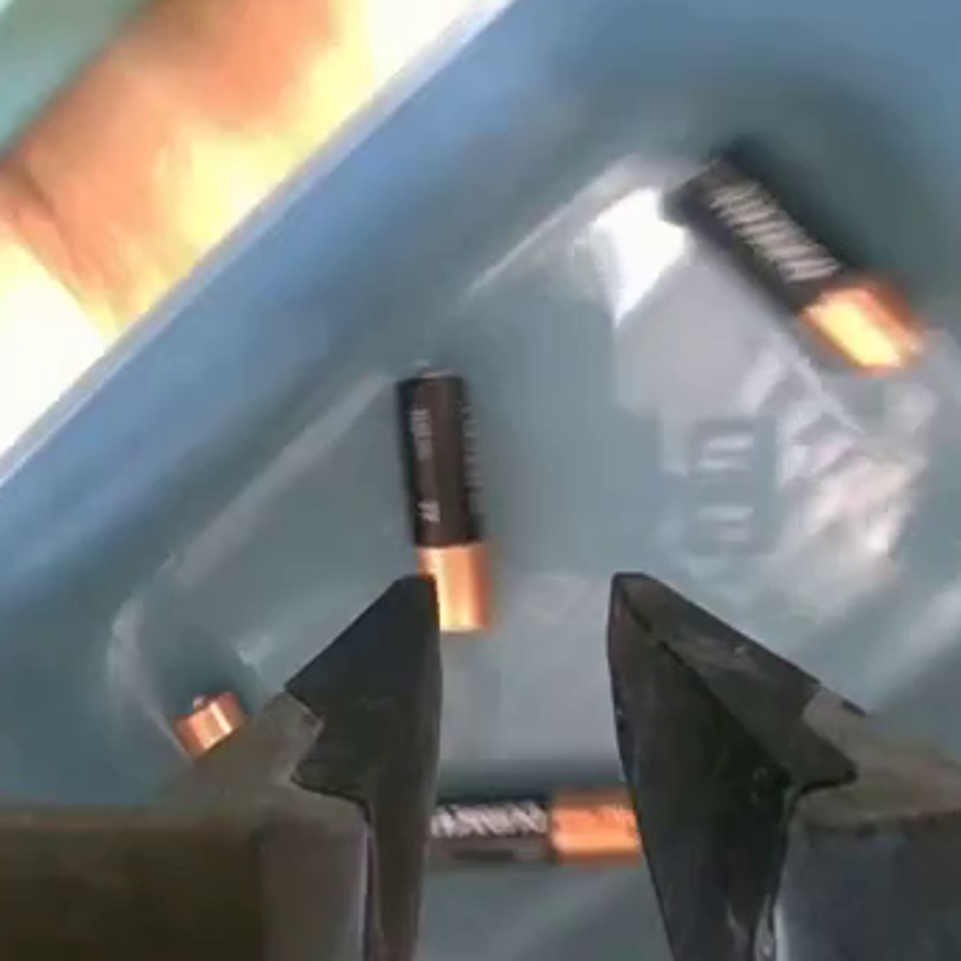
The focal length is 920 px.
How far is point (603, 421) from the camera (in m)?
0.181
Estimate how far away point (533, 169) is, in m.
0.166
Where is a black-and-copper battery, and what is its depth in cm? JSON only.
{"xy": [432, 396], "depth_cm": 17.2}
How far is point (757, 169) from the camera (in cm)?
16.4
